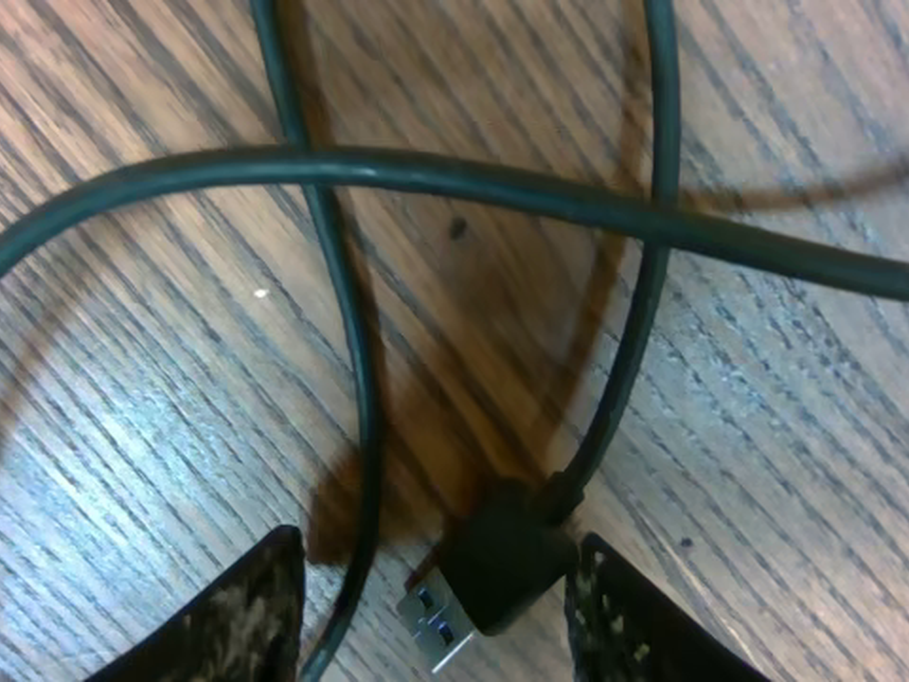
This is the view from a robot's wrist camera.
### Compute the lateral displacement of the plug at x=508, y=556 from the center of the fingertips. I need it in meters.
right: 0.011 m

